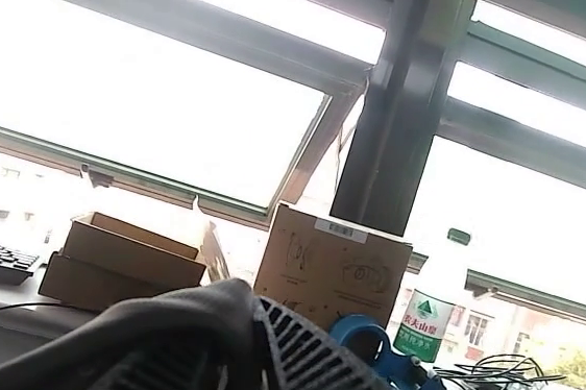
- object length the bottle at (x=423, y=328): 15.5 cm.
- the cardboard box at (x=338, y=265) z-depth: 56.9 cm.
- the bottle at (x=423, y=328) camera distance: 55.1 cm.
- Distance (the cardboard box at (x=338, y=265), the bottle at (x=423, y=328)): 12.1 cm.
